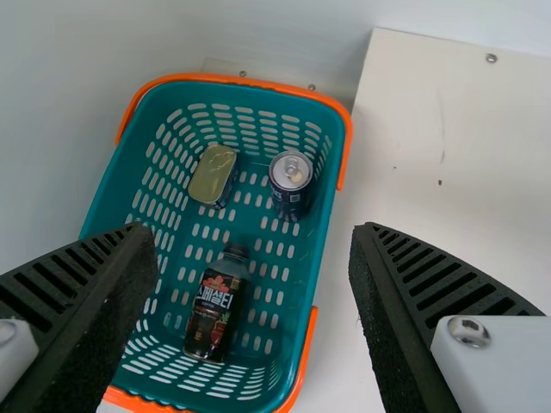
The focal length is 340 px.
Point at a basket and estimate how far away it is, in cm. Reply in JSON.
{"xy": [181, 114], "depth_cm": 48.4}
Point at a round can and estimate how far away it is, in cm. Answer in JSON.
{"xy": [289, 171], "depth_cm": 42.3}
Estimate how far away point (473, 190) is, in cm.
41.2
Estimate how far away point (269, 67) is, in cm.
64.7
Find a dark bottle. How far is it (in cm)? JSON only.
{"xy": [213, 320], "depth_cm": 45.2}
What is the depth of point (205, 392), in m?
0.360
